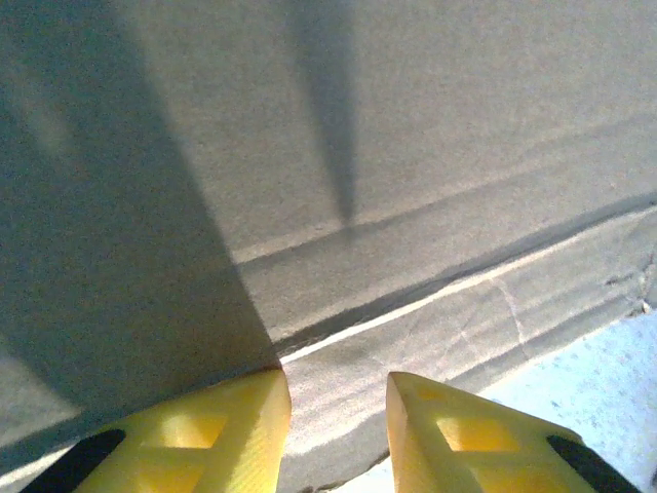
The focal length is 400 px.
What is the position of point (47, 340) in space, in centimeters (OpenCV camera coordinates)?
(-4.8, 1.6, 6.7)

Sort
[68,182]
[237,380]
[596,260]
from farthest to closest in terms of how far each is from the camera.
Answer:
[596,260] → [237,380] → [68,182]

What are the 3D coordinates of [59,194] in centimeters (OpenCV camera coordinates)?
(-4.1, -0.8, 6.0)

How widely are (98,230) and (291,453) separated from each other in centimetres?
7.1

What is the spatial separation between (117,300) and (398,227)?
0.191ft

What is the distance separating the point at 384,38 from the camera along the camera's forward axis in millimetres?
73

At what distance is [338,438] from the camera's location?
107 millimetres

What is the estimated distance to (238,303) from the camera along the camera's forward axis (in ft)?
0.263

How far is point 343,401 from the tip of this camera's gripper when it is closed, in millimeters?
11

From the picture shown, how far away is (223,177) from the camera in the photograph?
0.069 m

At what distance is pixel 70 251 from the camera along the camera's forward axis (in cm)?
6.4

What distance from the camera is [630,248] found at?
141 millimetres

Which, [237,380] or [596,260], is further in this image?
[596,260]

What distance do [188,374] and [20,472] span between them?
0.033m

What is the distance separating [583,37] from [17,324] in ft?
0.437

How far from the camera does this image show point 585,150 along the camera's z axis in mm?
112

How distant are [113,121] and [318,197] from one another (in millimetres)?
37

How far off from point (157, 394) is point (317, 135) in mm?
60

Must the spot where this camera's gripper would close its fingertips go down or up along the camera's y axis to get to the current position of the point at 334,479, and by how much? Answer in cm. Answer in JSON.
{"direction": "down", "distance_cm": 3.2}

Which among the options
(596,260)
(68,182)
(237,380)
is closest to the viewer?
(68,182)

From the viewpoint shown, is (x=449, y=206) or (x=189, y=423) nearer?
(x=189, y=423)

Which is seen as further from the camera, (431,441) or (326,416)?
(326,416)

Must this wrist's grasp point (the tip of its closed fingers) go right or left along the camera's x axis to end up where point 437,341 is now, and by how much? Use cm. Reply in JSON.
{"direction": "right", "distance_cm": 2.9}

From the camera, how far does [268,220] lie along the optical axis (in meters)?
0.075

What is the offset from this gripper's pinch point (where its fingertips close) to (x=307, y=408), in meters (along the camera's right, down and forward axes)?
(-0.006, 0.005, 0.004)

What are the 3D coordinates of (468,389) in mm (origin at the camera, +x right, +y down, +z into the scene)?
(45, 46, 127)

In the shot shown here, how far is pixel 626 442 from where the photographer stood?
0.206 meters
